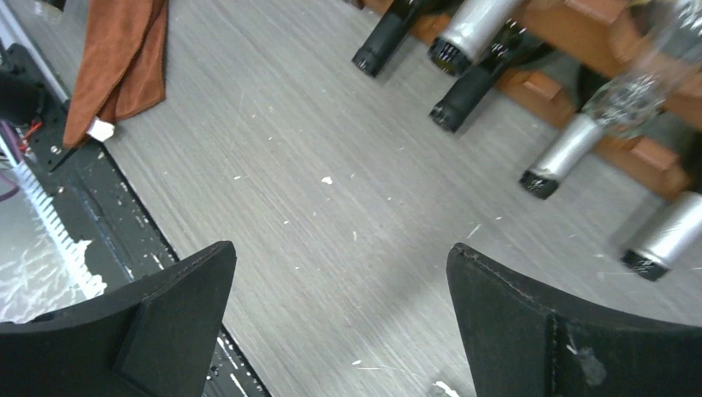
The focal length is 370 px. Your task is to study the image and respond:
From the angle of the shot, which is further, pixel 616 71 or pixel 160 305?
pixel 616 71

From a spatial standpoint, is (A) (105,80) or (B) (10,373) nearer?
(B) (10,373)

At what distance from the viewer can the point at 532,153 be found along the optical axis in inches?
13.33

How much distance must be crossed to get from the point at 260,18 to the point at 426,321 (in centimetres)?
37.9

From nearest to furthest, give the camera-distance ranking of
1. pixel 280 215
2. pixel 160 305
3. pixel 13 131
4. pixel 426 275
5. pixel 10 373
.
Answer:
pixel 10 373
pixel 160 305
pixel 426 275
pixel 280 215
pixel 13 131

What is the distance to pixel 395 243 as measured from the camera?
1.184 feet

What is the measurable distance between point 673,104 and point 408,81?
0.728ft

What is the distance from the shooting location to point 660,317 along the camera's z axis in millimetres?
302

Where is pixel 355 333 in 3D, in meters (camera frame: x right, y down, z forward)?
(0.004, 0.134, 0.361)

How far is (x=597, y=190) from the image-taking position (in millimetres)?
322

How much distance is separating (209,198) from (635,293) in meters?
0.42

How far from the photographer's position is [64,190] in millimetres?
469

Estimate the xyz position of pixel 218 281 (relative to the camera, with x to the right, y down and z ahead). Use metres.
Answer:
(-0.048, 0.030, 0.132)

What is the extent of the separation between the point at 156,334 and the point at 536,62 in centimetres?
36.7

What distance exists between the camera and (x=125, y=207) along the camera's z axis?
44.5 centimetres

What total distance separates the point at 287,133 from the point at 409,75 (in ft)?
0.47

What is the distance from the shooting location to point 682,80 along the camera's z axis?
0.18m

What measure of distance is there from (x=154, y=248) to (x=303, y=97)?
249 mm

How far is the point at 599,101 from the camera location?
0.636ft

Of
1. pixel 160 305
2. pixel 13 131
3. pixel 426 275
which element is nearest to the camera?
pixel 160 305

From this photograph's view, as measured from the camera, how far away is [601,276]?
31.5 centimetres

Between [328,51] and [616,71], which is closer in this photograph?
[616,71]

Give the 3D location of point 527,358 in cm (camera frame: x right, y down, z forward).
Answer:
(4.1, 3.7, 8.4)
